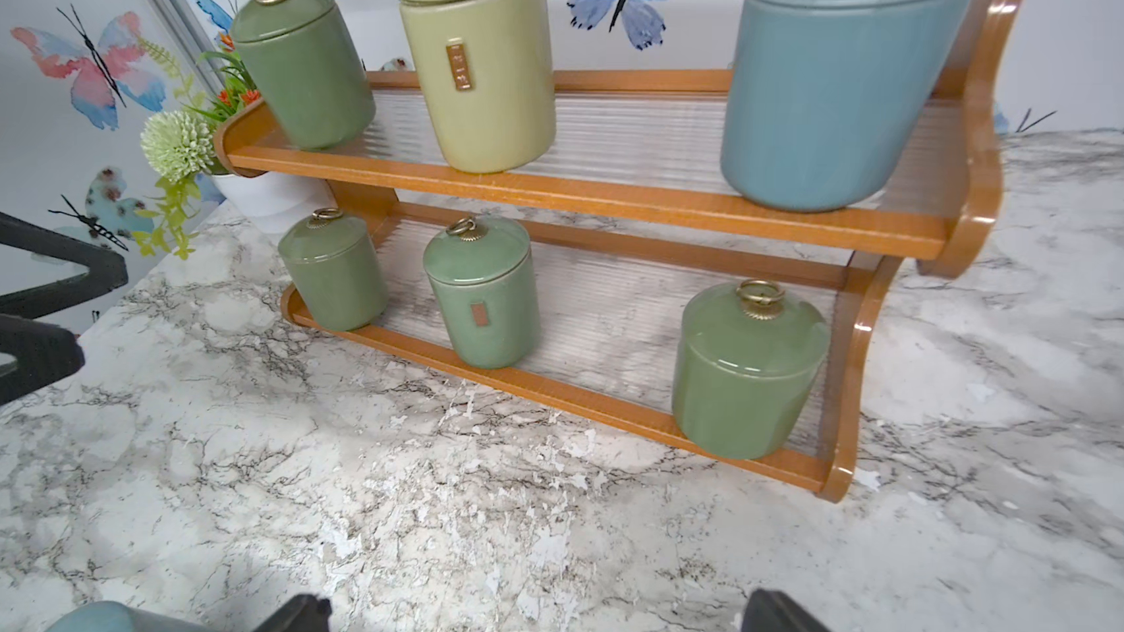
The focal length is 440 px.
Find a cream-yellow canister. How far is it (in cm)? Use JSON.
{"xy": [476, 22], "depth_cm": 21.7}
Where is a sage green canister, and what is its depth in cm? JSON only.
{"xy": [753, 335], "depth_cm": 23.5}
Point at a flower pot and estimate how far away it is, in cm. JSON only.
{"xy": [279, 198], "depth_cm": 45.7}
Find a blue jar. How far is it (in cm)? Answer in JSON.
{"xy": [845, 44], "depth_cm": 15.5}
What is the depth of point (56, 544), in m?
0.368
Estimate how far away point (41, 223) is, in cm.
55.4
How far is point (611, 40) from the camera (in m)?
0.489
